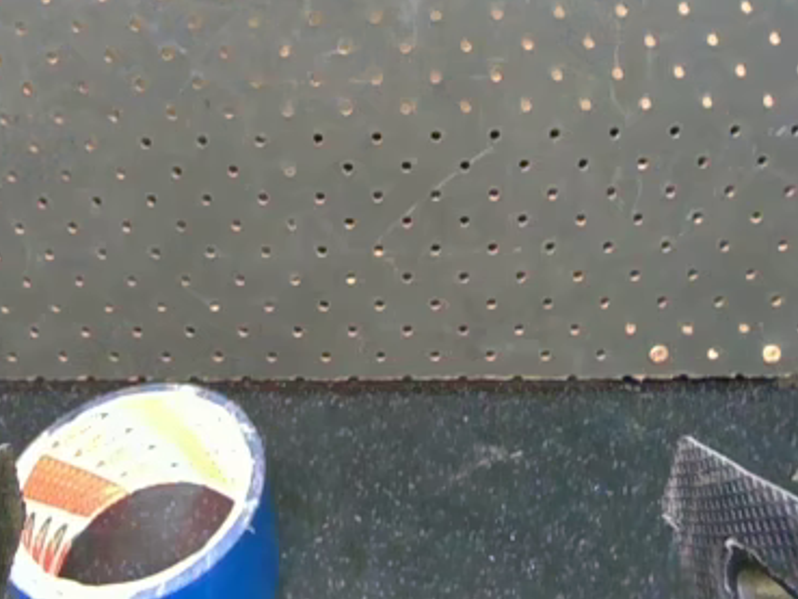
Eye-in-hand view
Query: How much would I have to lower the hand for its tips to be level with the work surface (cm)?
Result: About 15.8 cm
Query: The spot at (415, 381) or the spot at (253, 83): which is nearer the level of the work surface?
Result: The spot at (415, 381)
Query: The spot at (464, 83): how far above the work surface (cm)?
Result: About 13.5 cm
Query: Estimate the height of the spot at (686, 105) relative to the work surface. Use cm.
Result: About 12.5 cm
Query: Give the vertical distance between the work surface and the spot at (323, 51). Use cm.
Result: About 14.9 cm
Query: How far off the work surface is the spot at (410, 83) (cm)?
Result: About 13.5 cm
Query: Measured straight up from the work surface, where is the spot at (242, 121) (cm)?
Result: About 12.1 cm
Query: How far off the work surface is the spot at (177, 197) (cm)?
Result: About 8.9 cm
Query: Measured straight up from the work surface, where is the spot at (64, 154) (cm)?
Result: About 10.9 cm
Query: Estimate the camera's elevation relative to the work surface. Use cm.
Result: About 23.5 cm
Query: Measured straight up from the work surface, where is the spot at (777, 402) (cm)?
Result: About 0.0 cm
